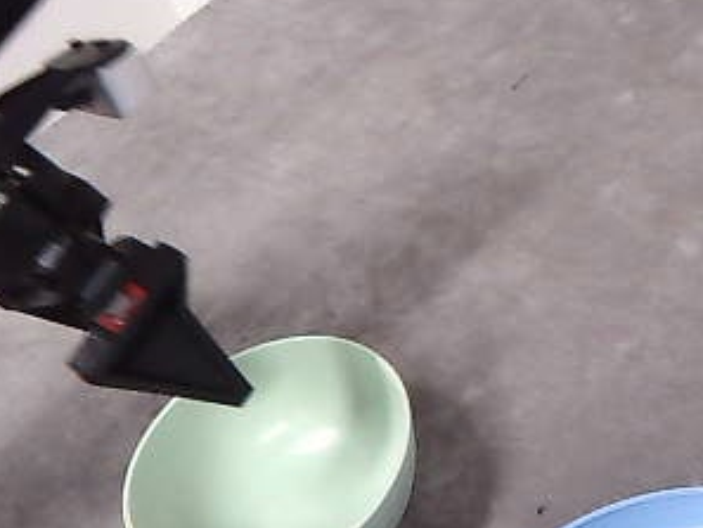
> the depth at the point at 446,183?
0.648 m
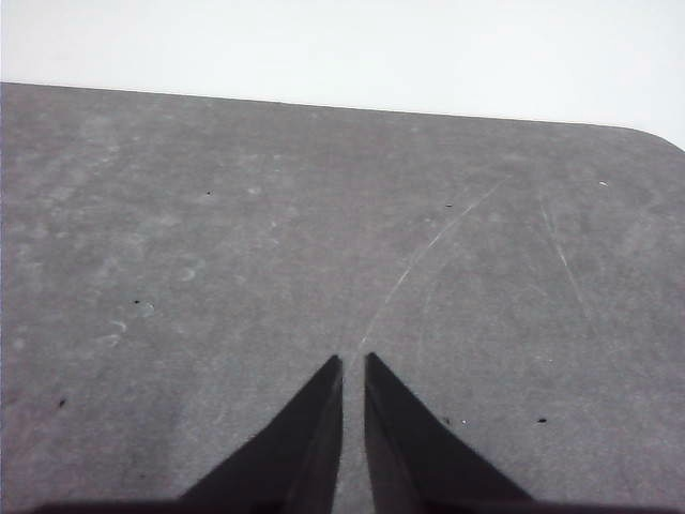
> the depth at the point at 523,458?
0.244 m
